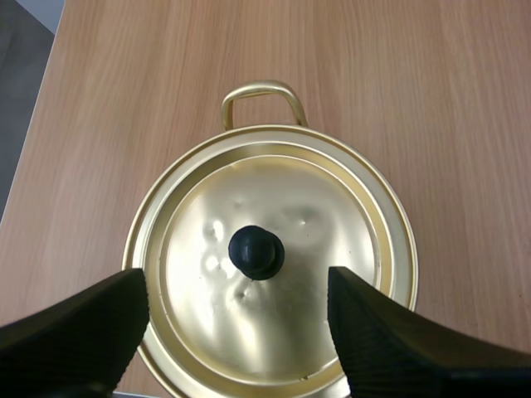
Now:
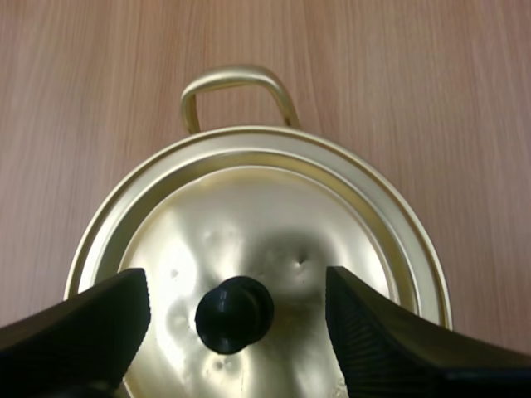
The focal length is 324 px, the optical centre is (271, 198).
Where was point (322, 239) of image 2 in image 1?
[322, 207]
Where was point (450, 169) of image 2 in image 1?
[432, 172]
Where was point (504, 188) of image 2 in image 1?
[476, 188]
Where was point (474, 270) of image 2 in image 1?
[452, 254]
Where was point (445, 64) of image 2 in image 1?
[427, 90]
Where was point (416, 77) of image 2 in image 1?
[404, 100]
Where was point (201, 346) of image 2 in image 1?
[227, 285]
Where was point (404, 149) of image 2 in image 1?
[394, 156]
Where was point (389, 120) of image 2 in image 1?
[382, 133]
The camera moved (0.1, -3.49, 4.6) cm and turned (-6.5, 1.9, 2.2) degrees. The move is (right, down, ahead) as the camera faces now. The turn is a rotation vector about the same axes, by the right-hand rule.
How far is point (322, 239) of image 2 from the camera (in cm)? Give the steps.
In image 1: (322, 207)
Lens distortion: small
Corrected for the turn = (322, 207) rotated by (6.5, -1.9, -2.2) degrees = (311, 168)
Shift in y = 168 - 239 = -71 px
Pixels from centre = 168 - 198 = -30 px
Depth = (focal length * move down - pixels from centre * move ahead) / shift = (324 * (-3.49) - (-30) * 4.6) / (-71) = (-1130.76 - (-138)) / (-71) = -992.76 / (-71) = 14.0 cm
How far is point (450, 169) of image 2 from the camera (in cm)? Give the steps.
In image 1: (432, 172)
Lens distortion: small
Corrected for the turn = (432, 172) rotated by (6.5, -1.9, -2.2) degrees = (420, 129)
Shift in y = 129 - 169 = -40 px
Pixels from centre = 129 - 198 = -69 px
Depth = (focal length * move down - pixels from centre * move ahead) / shift = (324 * (-3.49) - (-69) * 4.6) / (-40) = (-1130.76 - (-317.4)) / (-40) = -813.36 / (-40) = 20.3 cm
